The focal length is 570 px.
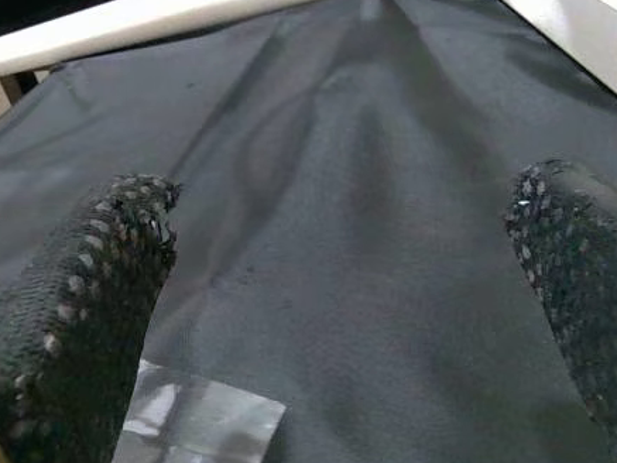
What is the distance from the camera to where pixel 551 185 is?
0.291 feet

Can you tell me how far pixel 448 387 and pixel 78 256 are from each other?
9.8 cm

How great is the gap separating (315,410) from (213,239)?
7.9cm

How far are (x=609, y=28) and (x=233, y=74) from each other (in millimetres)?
182

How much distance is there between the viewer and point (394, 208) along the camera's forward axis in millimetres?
191

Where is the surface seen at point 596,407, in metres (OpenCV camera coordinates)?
(0.038, 0.023, 0.078)

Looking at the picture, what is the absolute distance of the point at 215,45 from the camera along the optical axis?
1.149ft

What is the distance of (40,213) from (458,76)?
7.54 inches

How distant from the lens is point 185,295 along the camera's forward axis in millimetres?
183

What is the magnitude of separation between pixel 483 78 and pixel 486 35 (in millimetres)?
40

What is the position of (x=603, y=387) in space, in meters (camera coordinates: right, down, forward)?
(0.038, 0.020, 0.077)

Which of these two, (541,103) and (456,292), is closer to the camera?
(456,292)

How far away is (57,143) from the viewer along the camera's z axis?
301 millimetres

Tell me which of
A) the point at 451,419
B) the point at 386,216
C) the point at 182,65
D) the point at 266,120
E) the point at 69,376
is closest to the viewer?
the point at 69,376

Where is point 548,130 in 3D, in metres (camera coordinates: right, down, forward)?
(0.085, -0.036, 0.203)

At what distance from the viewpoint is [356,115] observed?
242 millimetres

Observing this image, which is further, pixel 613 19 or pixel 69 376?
pixel 613 19

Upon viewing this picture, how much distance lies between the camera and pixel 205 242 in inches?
7.93

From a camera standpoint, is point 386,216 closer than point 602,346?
No

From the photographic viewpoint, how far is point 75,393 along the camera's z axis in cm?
6.5

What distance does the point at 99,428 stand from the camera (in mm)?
70

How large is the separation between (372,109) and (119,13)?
246 mm

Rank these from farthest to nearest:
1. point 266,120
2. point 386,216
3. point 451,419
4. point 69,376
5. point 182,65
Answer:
point 182,65 > point 266,120 > point 386,216 > point 451,419 > point 69,376
